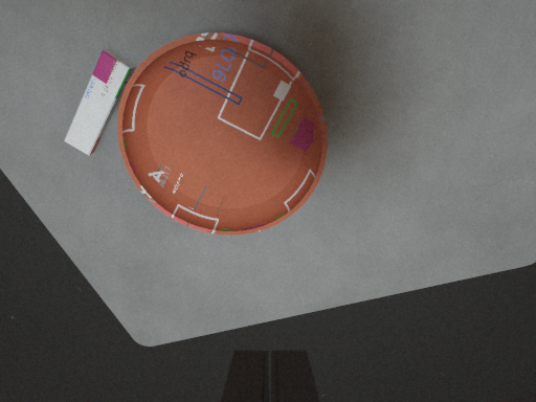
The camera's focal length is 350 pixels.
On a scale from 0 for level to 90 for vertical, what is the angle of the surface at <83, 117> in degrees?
approx. 0°

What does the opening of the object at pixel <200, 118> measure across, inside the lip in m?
approx. 0.12m

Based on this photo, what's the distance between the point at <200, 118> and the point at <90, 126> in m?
approx. 0.07m

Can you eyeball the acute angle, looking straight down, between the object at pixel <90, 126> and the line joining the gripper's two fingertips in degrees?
approx. 55°

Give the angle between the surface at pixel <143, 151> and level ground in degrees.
approx. 44°

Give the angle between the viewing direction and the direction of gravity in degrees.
approx. 29°

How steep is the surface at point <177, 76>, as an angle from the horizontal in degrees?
approx. 1°

